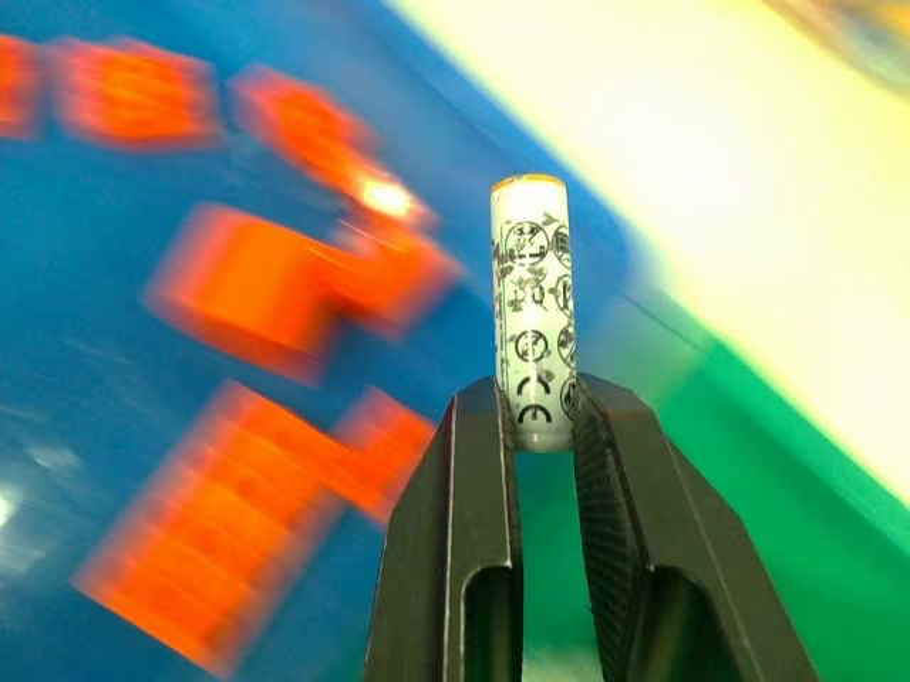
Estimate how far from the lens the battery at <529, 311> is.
around 9.5 cm
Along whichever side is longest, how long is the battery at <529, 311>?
around 4.9 cm
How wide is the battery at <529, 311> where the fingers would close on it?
around 1.4 cm
